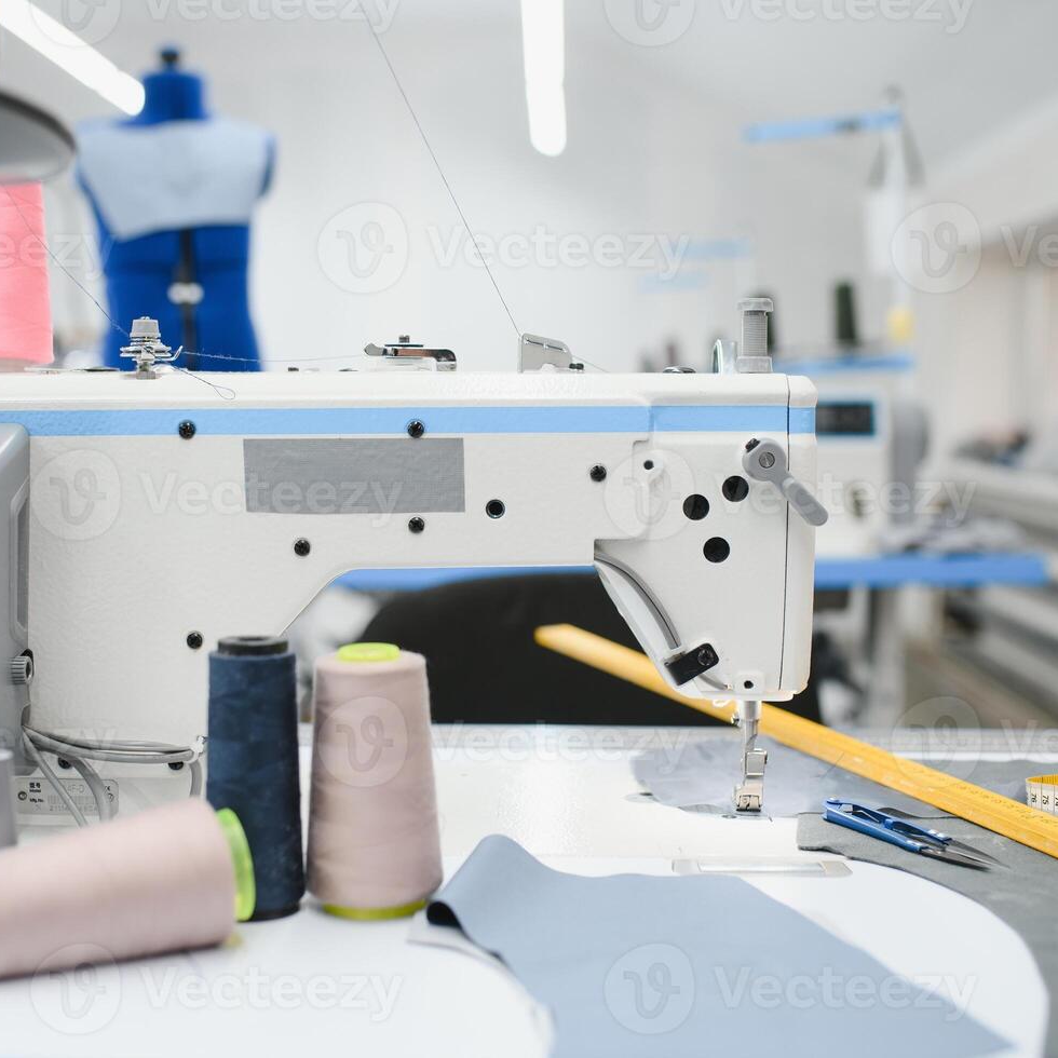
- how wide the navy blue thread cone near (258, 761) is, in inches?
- My estimate is 1.9 inches.
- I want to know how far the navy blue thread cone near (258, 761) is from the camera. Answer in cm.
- Its depth is about 74.2 centimetres.
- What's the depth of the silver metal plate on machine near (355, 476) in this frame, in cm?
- About 87.2 centimetres from the camera.
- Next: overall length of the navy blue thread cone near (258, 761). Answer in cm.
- Best guess, 14.4 centimetres.
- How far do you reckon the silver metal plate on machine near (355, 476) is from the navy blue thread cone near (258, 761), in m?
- Best guess: 0.202 metres.
